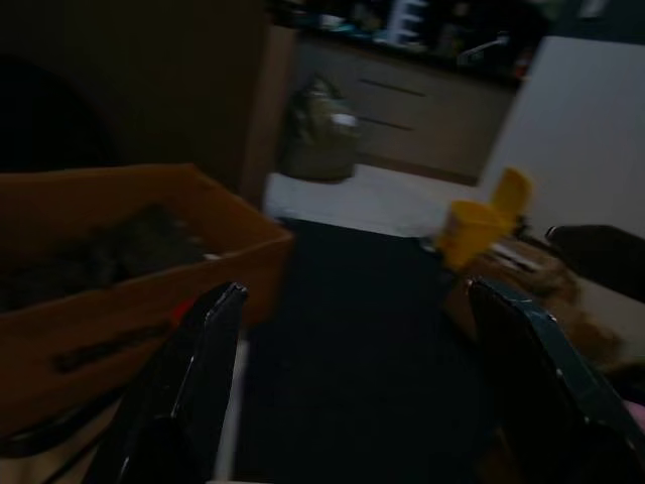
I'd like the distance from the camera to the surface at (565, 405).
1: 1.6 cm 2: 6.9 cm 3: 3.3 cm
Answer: 2
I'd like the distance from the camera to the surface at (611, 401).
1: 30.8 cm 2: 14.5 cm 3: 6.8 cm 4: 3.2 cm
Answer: 3
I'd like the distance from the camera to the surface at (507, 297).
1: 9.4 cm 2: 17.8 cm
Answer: 1
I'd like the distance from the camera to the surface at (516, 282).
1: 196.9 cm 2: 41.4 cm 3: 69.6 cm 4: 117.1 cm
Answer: 4
